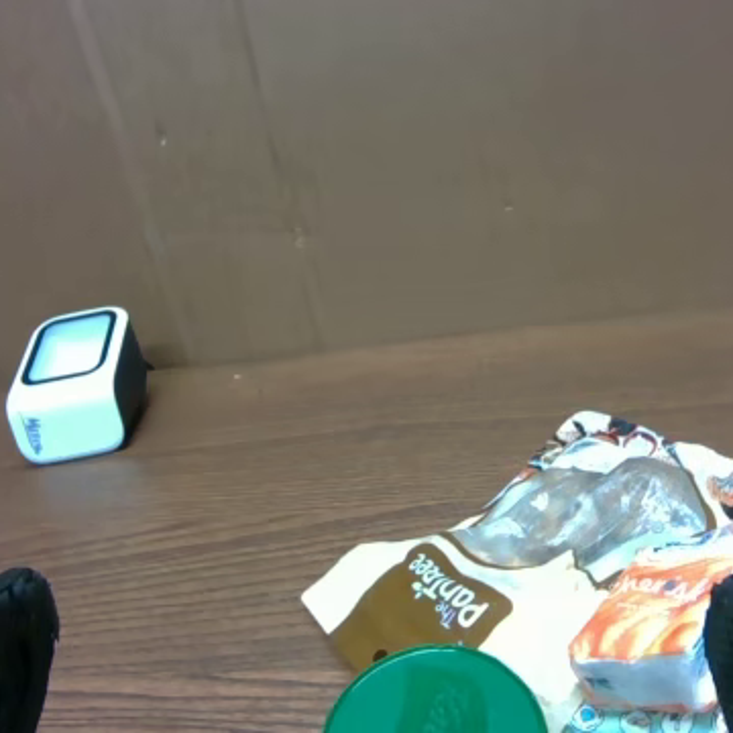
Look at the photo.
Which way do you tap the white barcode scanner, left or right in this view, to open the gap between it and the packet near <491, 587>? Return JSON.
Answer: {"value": "left"}
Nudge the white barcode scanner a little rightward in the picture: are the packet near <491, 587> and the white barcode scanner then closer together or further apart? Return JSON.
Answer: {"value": "closer together"}
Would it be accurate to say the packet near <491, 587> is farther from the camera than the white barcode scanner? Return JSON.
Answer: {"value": "no"}
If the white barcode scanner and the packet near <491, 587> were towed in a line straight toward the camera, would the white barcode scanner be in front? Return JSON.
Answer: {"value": "no"}
